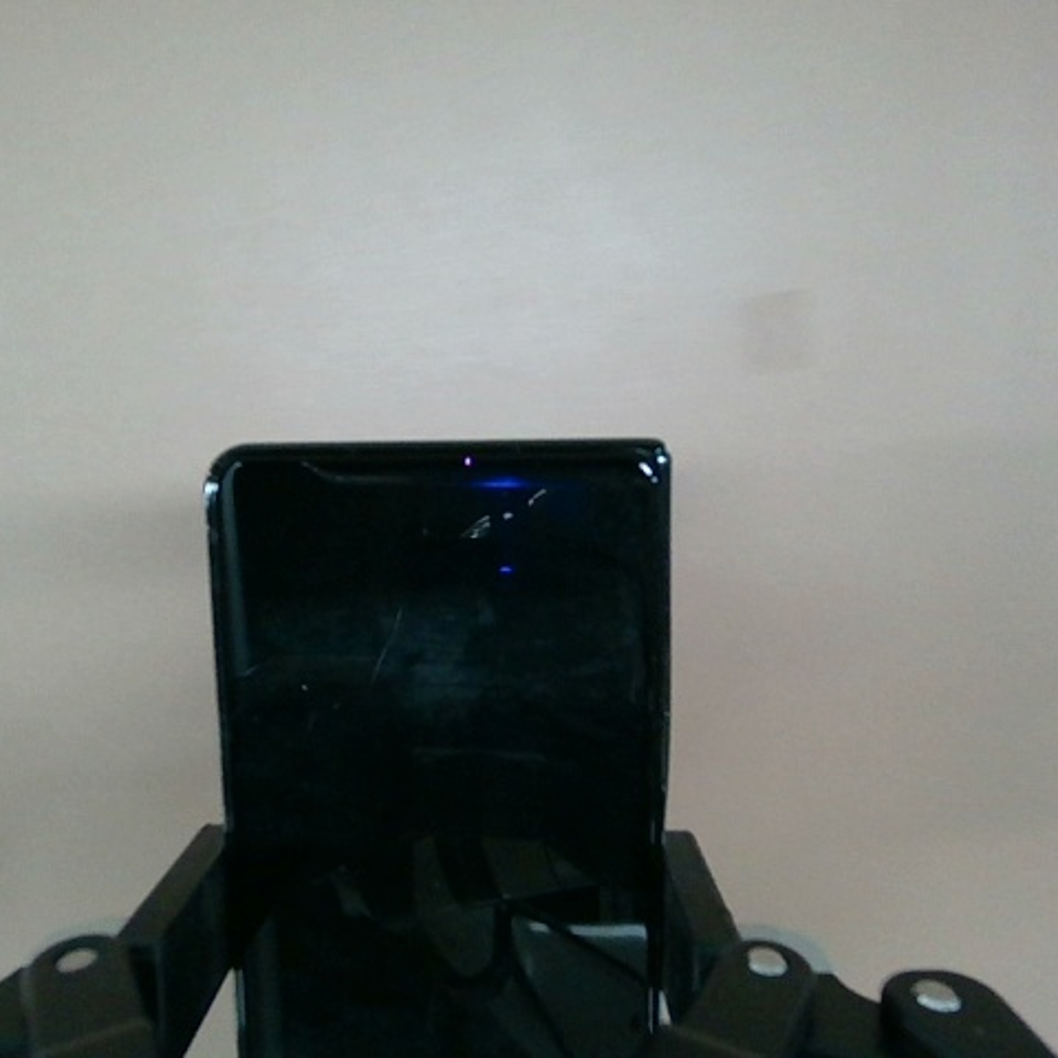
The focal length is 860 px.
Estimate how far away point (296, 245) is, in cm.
30.0
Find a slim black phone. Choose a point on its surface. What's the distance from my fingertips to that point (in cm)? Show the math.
Where the fingertips would meet: pixel (447, 861), depth ≈ 16.4 cm
Slim black phone: pixel (441, 616), depth ≈ 13.2 cm
Forward = object depth - fingertip depth = 13.2 - 16.4 = -3.2 cm
Right of the fingertips ≈ 0.1 cm
Down from the fingertips ≈ -5.0 cm
Distance = √(forward² + right² + down²) = √((-3.2)² + 0.1² + (-5.0)²) = 5.9 cm
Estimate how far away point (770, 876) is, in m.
0.360
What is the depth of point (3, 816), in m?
0.333
